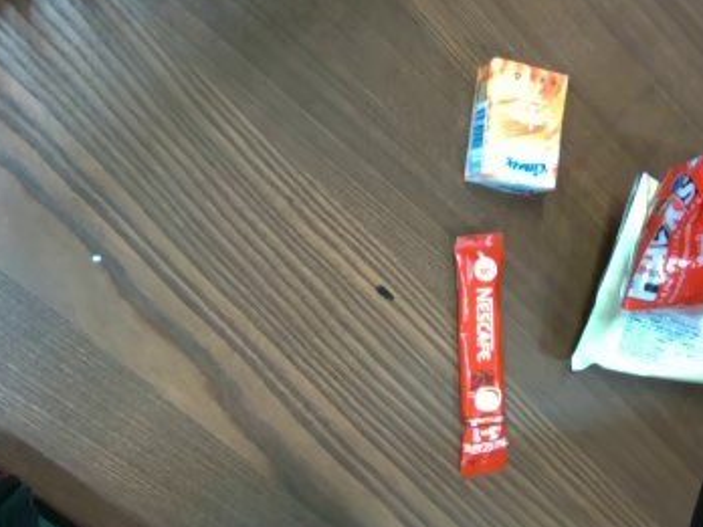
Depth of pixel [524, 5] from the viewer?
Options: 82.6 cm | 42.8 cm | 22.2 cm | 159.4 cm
42.8 cm
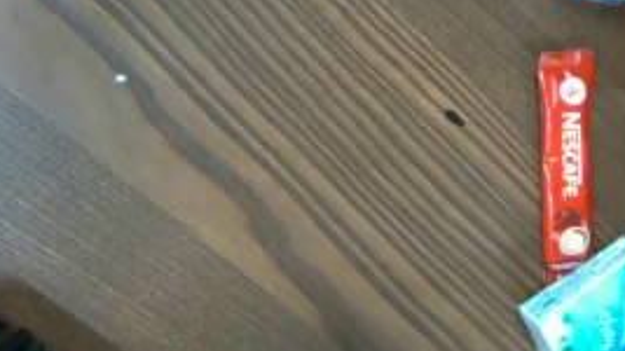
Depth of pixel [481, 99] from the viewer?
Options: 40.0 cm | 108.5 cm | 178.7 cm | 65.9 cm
40.0 cm
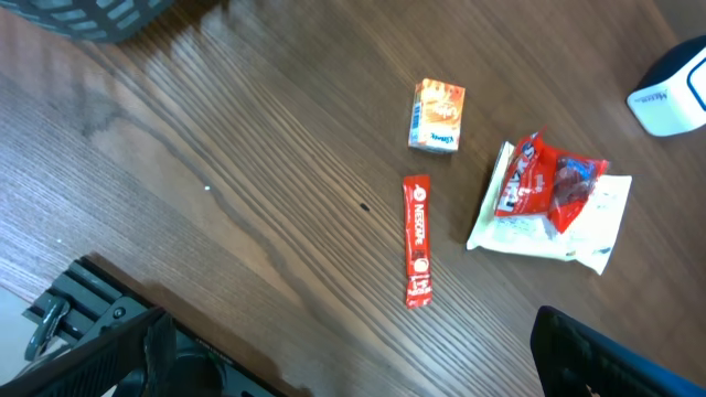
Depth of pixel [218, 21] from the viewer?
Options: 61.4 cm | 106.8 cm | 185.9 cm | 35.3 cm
35.3 cm
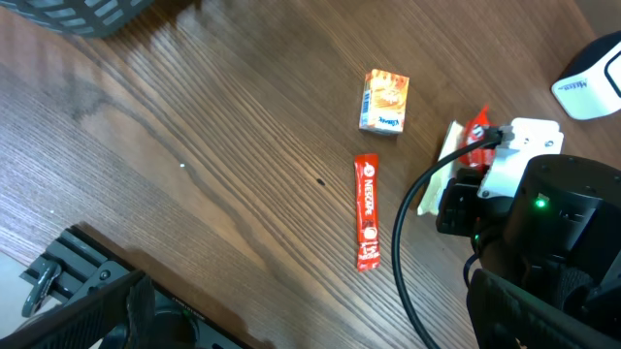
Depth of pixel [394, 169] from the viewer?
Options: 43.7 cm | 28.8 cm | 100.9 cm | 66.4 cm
43.7 cm
